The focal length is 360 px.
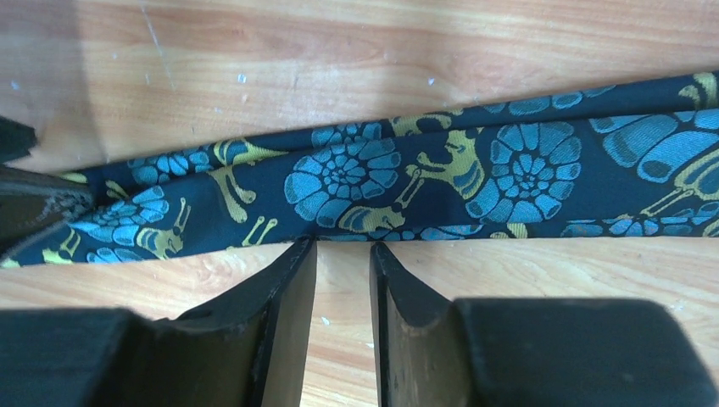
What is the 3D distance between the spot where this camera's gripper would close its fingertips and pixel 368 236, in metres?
0.02

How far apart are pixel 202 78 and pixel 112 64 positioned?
0.04 metres

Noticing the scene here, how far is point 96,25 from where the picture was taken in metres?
0.14

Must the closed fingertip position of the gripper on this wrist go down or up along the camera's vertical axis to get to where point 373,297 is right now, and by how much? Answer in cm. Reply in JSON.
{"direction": "down", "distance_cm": 1.8}

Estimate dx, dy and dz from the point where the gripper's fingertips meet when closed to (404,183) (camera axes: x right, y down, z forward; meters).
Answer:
(0.022, -0.024, -0.025)

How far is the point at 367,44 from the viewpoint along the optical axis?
123 millimetres

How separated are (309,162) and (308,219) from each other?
0.069ft

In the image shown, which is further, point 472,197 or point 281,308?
point 472,197

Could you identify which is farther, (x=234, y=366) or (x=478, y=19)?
(x=478, y=19)

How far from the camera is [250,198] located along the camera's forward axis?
13.6cm

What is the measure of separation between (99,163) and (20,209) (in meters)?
0.04

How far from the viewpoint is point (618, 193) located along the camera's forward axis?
0.11m

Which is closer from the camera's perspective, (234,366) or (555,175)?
(234,366)

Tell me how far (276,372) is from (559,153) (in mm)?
101

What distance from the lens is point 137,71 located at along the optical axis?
0.14 m

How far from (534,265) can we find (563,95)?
65mm

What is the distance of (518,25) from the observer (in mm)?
114

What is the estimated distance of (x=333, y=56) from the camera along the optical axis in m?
0.13

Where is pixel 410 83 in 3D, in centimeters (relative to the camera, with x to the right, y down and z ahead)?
(1.9, -4.1, 12.5)

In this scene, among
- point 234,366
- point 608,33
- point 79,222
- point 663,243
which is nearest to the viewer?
point 234,366

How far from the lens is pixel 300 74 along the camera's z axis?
0.13 m

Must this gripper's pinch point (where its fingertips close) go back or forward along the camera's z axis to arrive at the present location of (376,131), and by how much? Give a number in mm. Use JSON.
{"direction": "back", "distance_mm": 20}

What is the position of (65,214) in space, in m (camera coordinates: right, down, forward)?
(-0.119, 0.006, 0.147)

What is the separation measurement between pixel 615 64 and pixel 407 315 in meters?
0.10

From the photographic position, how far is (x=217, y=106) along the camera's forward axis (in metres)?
0.14

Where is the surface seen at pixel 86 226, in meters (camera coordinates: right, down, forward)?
(-0.117, 0.011, 0.156)

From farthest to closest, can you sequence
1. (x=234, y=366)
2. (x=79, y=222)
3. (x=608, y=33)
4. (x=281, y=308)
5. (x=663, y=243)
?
(x=79, y=222) → (x=663, y=243) → (x=608, y=33) → (x=281, y=308) → (x=234, y=366)
